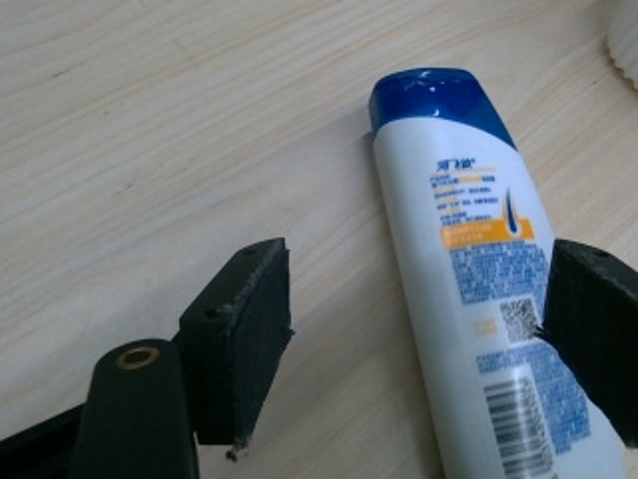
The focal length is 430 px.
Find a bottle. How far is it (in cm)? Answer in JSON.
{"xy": [519, 426], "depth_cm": 12.3}
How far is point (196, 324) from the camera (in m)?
0.07
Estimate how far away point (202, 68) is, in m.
0.18
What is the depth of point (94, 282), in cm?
15.2
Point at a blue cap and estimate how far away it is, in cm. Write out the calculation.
Position in the image: (423, 92)
Edges: (372, 96), (493, 108)
Apparent size = sqrt((493 - 372)^2 + (108 - 96)^2) = 122 px
True size ≈ 4.6 cm
Depth = focal length * true size / apparent size = 430 * 4.6 / 122 = 16.2 cm
